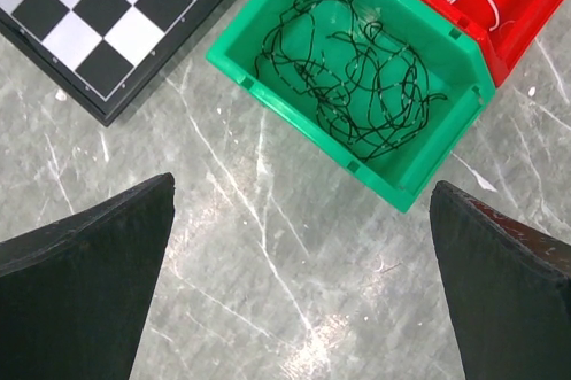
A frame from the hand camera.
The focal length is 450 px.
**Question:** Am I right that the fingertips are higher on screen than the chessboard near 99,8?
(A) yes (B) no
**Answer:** B

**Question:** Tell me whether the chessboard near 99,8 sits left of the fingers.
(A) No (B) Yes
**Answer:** B

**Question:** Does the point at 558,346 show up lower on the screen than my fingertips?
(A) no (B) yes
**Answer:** B

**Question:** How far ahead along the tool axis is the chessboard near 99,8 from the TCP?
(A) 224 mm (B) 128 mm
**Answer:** A

